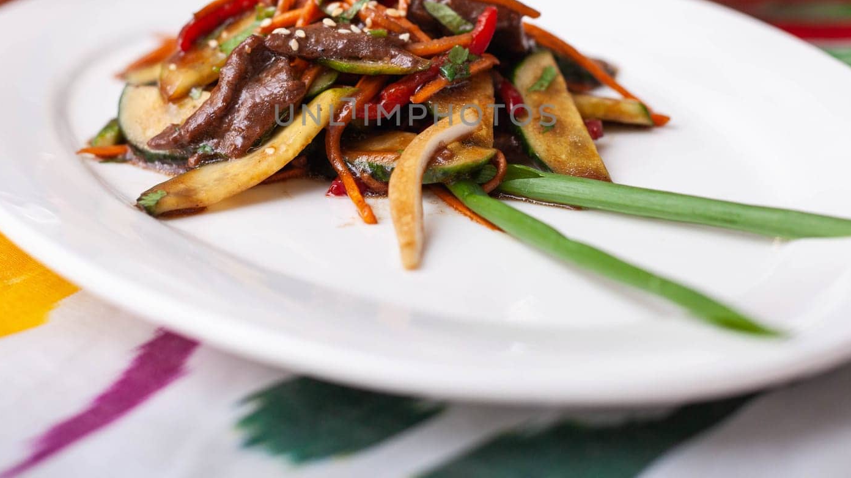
| depth to the warm salad | 34.7 cm |
